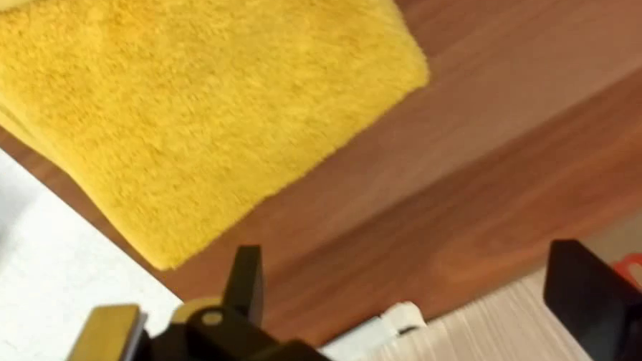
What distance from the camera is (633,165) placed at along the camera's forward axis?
325 mm

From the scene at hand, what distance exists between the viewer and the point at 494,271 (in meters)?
0.356

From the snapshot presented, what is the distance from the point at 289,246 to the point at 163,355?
0.226 m

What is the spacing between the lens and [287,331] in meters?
0.368

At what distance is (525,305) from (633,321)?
25.3 centimetres

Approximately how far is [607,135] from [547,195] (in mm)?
48

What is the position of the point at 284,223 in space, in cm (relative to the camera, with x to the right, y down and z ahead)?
(-2.2, 2.7, 32.4)

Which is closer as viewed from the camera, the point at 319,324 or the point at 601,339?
the point at 601,339

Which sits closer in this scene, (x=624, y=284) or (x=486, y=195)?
(x=624, y=284)

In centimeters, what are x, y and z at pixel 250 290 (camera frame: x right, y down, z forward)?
(-1.7, 2.7, 12.7)

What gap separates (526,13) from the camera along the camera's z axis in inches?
10.62

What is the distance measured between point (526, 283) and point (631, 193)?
0.087 metres

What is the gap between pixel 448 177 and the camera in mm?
317

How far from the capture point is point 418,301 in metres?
0.366

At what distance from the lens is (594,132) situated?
0.310 metres

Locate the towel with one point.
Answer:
(193, 87)

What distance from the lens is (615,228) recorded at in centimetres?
34.5
